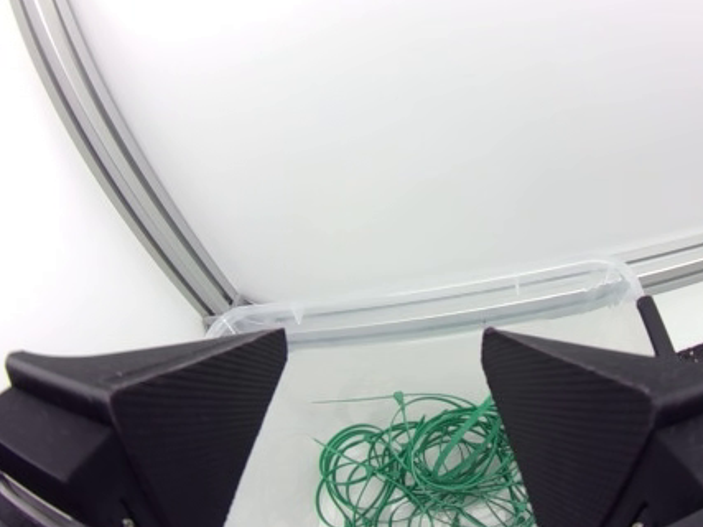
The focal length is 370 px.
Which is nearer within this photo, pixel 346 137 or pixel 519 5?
pixel 519 5

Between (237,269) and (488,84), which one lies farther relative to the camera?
(237,269)

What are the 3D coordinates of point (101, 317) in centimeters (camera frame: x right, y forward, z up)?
(-23.2, 28.8, -5.3)

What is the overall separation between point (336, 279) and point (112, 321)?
0.797ft

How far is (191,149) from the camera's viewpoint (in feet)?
1.039

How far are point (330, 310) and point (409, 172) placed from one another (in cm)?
14.0

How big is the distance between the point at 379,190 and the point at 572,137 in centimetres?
17.4

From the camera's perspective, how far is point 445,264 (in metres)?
0.376

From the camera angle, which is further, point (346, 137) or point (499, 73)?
point (346, 137)

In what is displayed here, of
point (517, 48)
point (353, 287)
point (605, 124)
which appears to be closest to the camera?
point (517, 48)

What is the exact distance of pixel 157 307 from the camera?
0.359 metres

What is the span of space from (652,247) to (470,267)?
0.216m

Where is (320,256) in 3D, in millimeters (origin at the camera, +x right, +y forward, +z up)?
(-33, 391, 8)

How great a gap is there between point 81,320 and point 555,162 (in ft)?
1.431

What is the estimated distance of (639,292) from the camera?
15.8cm

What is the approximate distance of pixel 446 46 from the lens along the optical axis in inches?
8.92

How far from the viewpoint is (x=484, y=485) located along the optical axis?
0.226 metres

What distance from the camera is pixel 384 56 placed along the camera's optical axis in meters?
0.239

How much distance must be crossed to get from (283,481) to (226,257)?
250mm

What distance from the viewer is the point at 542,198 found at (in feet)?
0.993

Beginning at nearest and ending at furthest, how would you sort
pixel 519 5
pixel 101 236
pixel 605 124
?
pixel 519 5
pixel 605 124
pixel 101 236

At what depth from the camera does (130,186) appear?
0.305 meters

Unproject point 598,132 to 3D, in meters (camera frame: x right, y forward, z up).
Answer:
(0.204, 0.247, 0.107)
